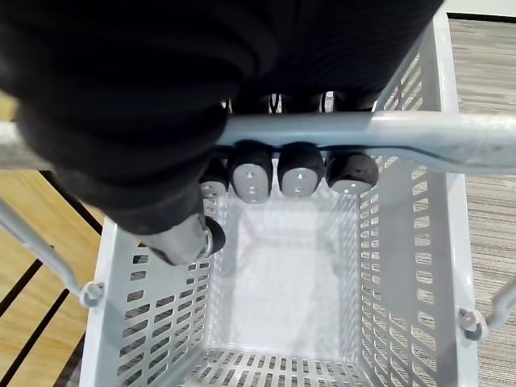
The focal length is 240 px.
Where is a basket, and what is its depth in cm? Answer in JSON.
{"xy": [330, 289], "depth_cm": 33.9}
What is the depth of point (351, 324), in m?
0.320
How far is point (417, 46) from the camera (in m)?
0.185
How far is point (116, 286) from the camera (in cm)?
18.6
